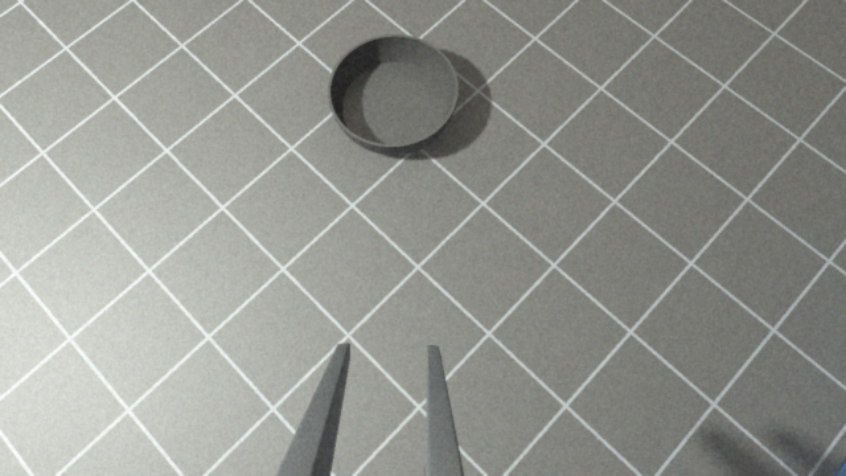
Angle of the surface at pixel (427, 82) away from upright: 89°
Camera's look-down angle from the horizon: 70°
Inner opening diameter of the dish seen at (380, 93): 68 mm
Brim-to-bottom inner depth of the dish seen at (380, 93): 18 mm
